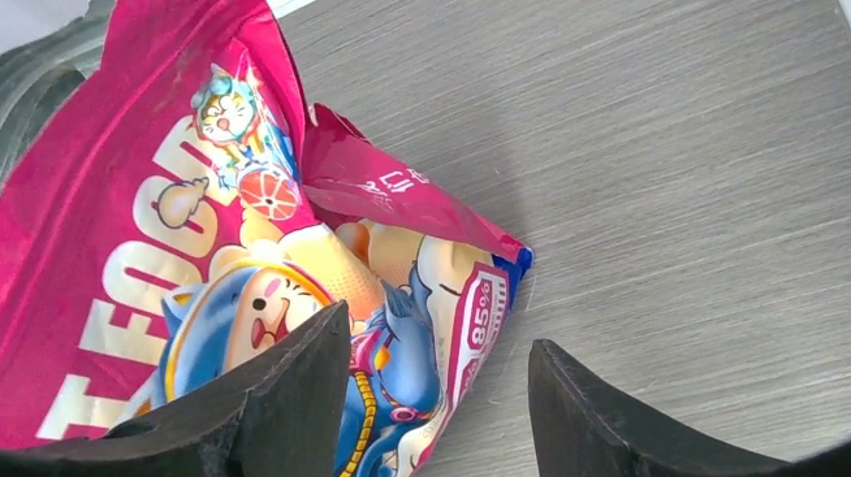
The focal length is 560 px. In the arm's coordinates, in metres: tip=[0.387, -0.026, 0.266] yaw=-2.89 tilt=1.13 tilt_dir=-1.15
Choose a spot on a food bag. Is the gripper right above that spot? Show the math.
Food bag: pixel (206, 209)
Spot straight below the gripper: (567, 384)
Error right in the image ≈ -0.071 m
Error up in the image ≈ 0.044 m
Image right, in the arm's axes = (cos(yaw), sin(yaw)) = (cos(-2.89), sin(-2.89)) = (-0.969, -0.249)
Image up, in the arm's axes = (-sin(yaw), cos(yaw)) = (0.249, -0.969)
Move = error right × image right + error up × image up = -0.071 × (-0.969, -0.249) + 0.044 × (0.249, -0.969) = (0.080, -0.025) m
New position = tip + move = (0.387, -0.026) + (0.080, -0.025) = (0.467, -0.051) m
Distance to move = √(0.080² + (-0.025)²) = 0.084 m
Lined up (within 0.02 m)? 0.084 ≥ 0.02, so no
